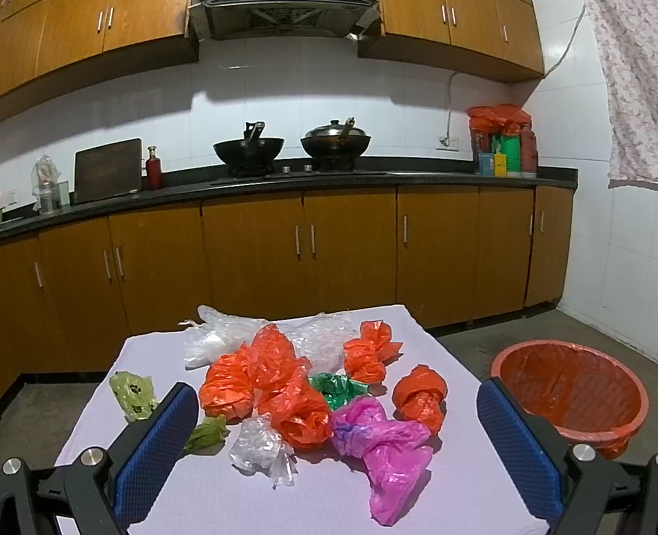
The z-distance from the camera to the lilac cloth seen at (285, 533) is 0.223 m.
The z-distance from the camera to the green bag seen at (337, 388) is 0.380 m.
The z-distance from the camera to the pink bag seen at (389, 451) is 0.266 m.
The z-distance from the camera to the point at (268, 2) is 1.100 m.
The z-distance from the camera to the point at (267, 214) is 1.221 m.
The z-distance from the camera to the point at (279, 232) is 1.246 m.
